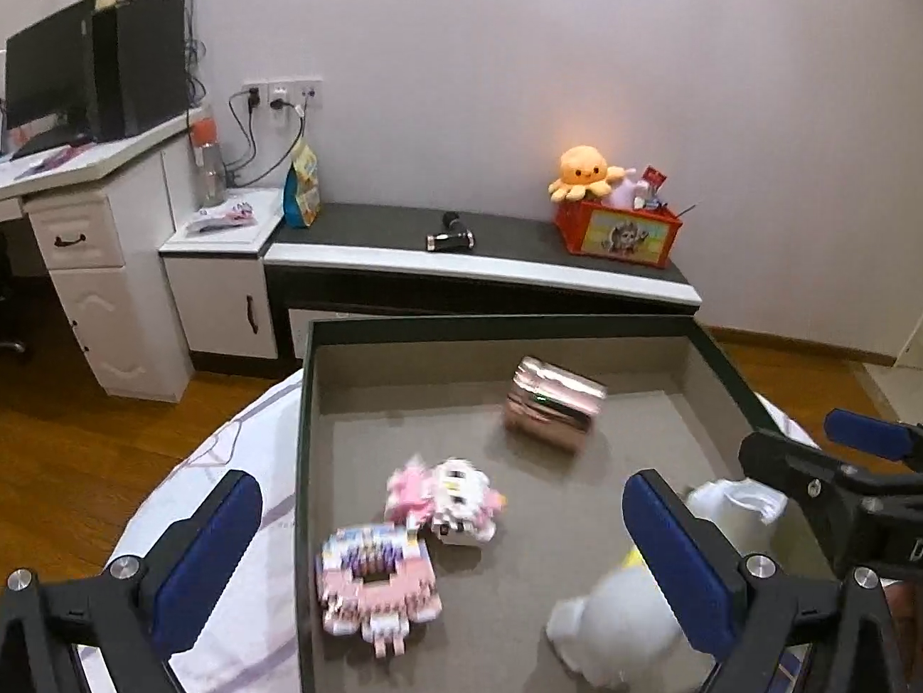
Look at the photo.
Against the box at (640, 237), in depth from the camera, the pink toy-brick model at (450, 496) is closer.
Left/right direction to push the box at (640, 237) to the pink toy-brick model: left.
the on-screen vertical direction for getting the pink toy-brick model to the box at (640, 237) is up
